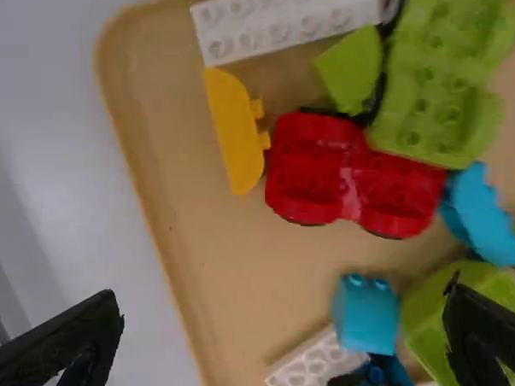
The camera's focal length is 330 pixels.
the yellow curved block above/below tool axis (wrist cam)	3.2 cm up.
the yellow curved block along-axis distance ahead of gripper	9.4 cm.
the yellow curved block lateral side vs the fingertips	Left.
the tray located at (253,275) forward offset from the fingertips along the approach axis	9.7 cm.
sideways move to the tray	1.8 cm left.
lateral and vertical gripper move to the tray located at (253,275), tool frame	1.8 cm left / 7.5 cm down.
